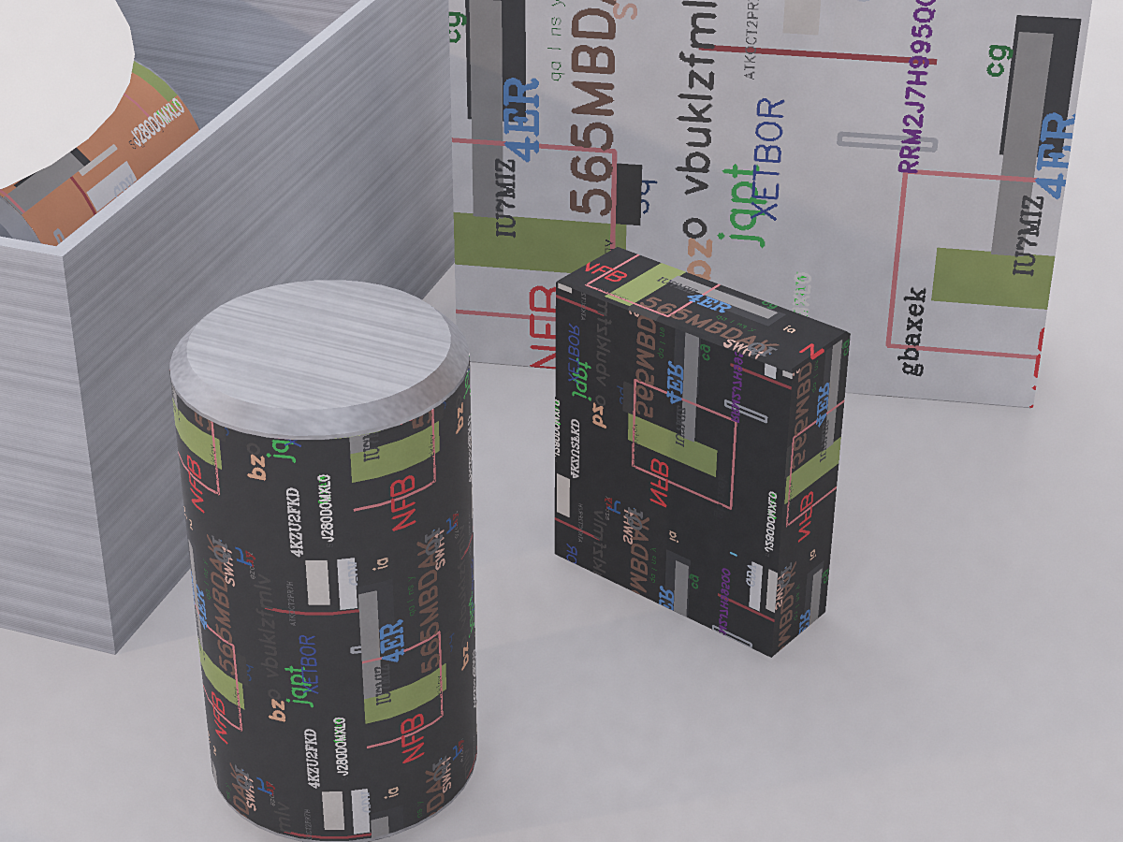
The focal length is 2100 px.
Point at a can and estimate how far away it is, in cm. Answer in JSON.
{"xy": [331, 555], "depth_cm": 45.2}
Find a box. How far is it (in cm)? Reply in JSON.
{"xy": [697, 445], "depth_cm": 54.8}
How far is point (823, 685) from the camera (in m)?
0.55
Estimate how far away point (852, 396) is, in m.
0.68
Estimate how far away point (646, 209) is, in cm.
65.8
